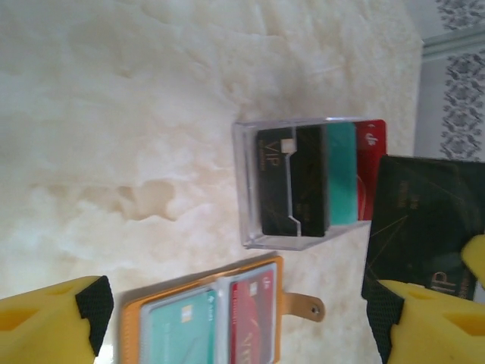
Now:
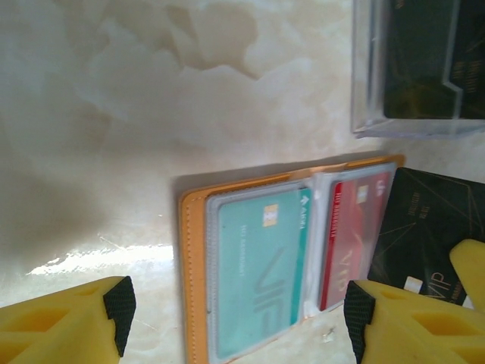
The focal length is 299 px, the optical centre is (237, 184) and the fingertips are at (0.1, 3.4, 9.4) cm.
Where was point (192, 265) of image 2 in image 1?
[129, 360]
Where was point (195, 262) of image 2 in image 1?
[131, 357]
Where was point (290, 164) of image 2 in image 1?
[200, 273]
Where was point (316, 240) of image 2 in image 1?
[222, 328]
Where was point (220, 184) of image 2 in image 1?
[150, 295]
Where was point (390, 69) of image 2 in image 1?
[262, 204]
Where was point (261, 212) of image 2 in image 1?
[179, 312]
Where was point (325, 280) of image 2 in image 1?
[232, 360]
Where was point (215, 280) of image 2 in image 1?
out of view
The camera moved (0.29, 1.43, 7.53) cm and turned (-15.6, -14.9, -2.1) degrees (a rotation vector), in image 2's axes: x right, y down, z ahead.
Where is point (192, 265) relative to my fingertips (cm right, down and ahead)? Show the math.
In image 1: (129, 360)
Lens distortion: small, but the parallax is too slight for a reliable depth
Estimated depth ≈ 13.2 cm
Right of the camera = (x - centre x) × depth / focal length = (192 - 237) × 13.2 / 299 = -2.0 cm
Down from the camera = (y - centre y) × depth / focal length = (265 - 184) × 13.2 / 299 = 3.6 cm
Offset = (right, down, depth) - fingertips = (-2.0, 3.6, 13.2) - (0.1, 3.4, 9.4) = (-2.1, 0.2, 3.8) cm
Between the fingers? no
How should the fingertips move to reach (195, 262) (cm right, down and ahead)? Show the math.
In image 1: (131, 357)
Lens distortion: small, but the parallax is too slight for a reliable depth
Estimated depth ≈ 13.2 cm
Right of the camera = (x - centre x) × depth / focal length = (195 - 237) × 13.2 / 299 = -1.9 cm
Down from the camera = (y - centre y) × depth / focal length = (262 - 184) × 13.2 / 299 = 3.4 cm
Offset = (right, down, depth) - fingertips = (-1.9, 3.4, 13.2) - (0.1, 3.4, 9.4) = (-2.0, 0.0, 3.8) cm
Between the fingers? no
